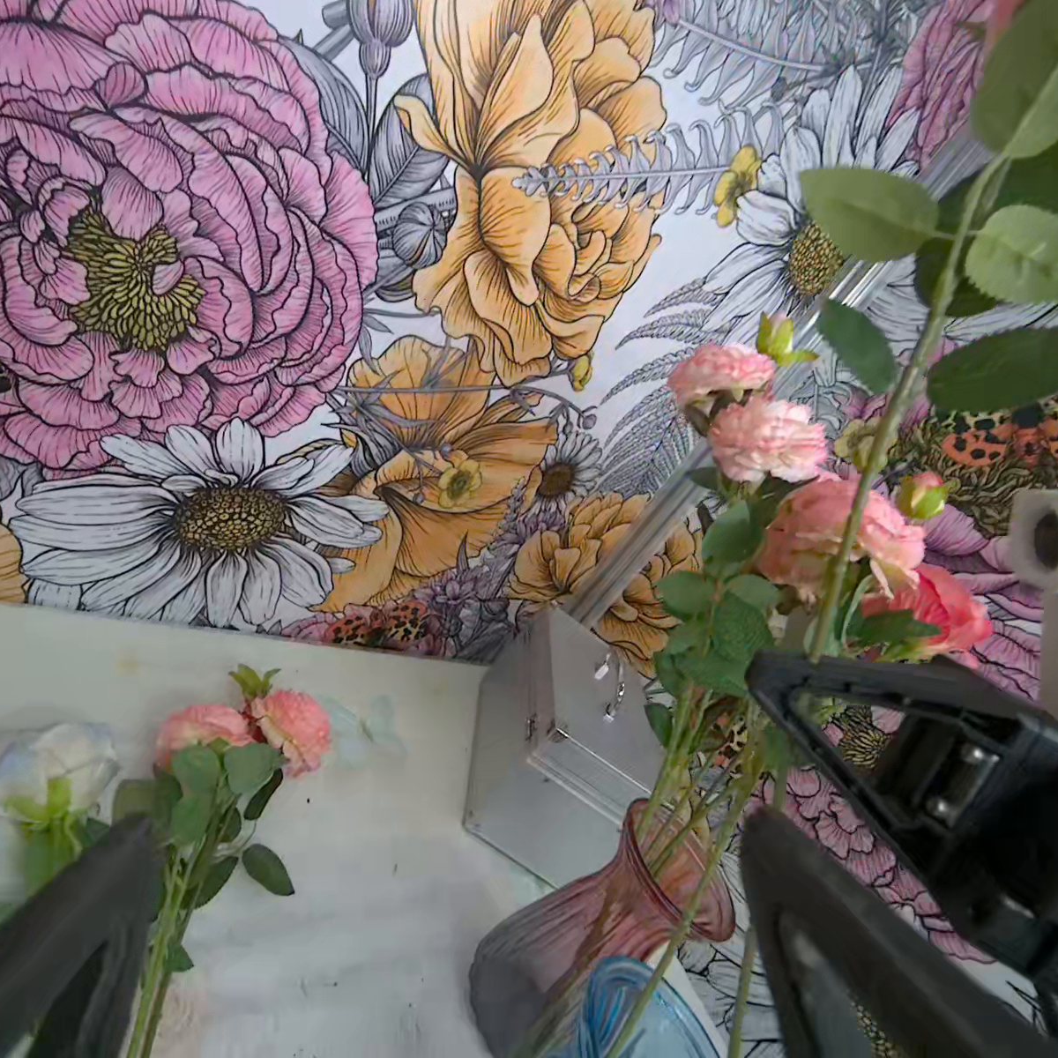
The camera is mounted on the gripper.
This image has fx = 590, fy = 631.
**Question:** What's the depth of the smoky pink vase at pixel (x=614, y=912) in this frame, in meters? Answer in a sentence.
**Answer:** The distance from the camera to the smoky pink vase at pixel (x=614, y=912) is 0.448 meters.

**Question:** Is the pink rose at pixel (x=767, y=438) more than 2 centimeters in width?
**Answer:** Yes.

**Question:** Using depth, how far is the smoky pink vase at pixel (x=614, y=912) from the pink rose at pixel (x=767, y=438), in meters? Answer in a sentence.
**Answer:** A string stretched from the smoky pink vase at pixel (x=614, y=912) to the pink rose at pixel (x=767, y=438) would measure 0.347 meters.

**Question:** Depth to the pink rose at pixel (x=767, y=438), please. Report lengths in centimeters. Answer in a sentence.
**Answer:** The depth of the pink rose at pixel (x=767, y=438) is 40.8 centimeters.

